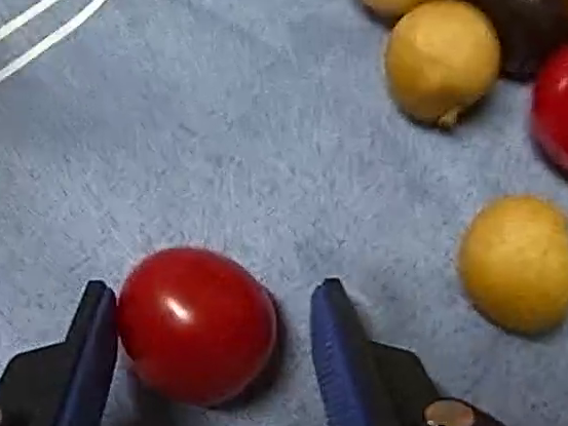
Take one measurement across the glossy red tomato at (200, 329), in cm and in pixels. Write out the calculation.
Real span ≈ 3.1 cm
Edge pixels: (200, 247), (200, 407)
Span in pixels = 407 - 247 = 160 px
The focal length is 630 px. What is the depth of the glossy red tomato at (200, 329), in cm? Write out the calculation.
Distance from the camera = focal length * real span / span in pixels = 630 * 3.1 / 160 = 12.2 cm
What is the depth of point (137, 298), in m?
0.118
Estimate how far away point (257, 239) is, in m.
0.142
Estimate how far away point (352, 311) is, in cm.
10.6
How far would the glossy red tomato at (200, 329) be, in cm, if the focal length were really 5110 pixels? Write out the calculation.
Distance from the camera = focal length * real span / span in pixels = 5110 * 3.1 / 160 = 99.0 cm
